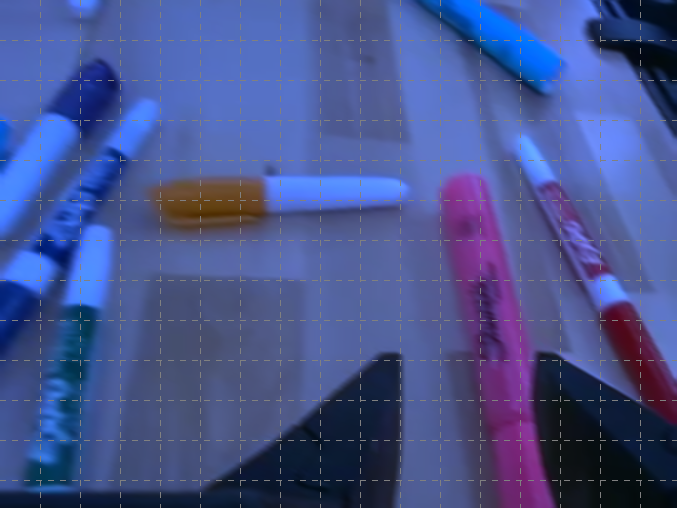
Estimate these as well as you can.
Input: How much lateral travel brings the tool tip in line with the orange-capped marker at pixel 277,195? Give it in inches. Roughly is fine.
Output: 2 in to the left
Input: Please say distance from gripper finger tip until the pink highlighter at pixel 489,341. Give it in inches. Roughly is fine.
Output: 2 in
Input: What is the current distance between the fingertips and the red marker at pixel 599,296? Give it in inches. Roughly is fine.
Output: 4 in
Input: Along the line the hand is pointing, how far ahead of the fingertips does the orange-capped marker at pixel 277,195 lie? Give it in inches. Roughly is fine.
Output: 4 in
